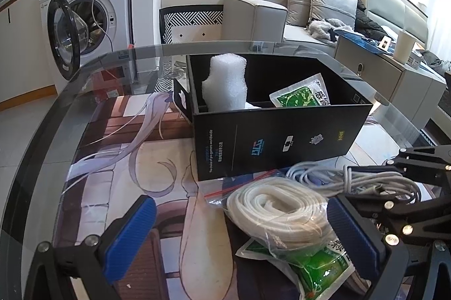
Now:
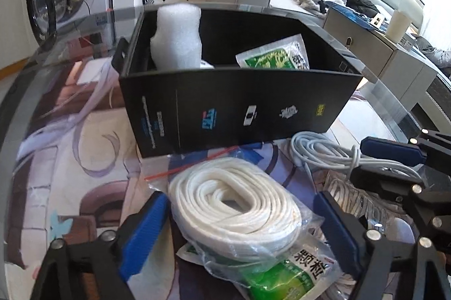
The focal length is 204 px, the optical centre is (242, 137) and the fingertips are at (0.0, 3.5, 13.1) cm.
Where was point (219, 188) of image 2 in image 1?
[268, 199]
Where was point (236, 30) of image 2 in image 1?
[267, 72]
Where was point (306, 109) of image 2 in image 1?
[330, 136]
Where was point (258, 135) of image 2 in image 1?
[292, 160]
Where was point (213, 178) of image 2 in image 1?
[262, 192]
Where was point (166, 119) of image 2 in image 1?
[224, 148]
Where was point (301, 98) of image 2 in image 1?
[326, 127]
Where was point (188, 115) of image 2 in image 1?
[242, 145]
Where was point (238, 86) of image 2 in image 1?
[279, 121]
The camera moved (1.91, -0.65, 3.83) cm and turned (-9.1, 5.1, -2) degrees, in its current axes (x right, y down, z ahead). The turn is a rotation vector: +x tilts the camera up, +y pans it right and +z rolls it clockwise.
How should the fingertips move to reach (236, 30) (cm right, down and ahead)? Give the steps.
Same point in image 1: (267, 72)
Lens distortion: too large to triangulate
Depth ~ 20.0 cm
Right of the camera ~ -0.7 cm
Down from the camera ~ -11.6 cm
From the fingertips = (right, down, depth) - fingertips = (-0.7, -11.6, 20.0) - (0.0, 3.5, 13.1) = (-0.7, -15.1, 6.9) cm
Would the fingertips close on that exact spot? no
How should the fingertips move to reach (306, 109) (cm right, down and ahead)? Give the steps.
Same point in image 1: (330, 136)
Lens distortion: small
Corrected for the turn = (330, 136) rotated by (9.1, -5.1, 2) degrees = (311, 107)
Shift in x = 311 - 306 = 5 px, too small to triangulate
Depth ~ 15.6 cm
Right of the camera ~ 5.1 cm
Down from the camera ~ -2.2 cm
From the fingertips = (right, down, depth) - fingertips = (5.1, -2.2, 15.6) - (0.0, 3.5, 13.1) = (5.1, -5.7, 2.5) cm
Would the fingertips close on that exact spot? no
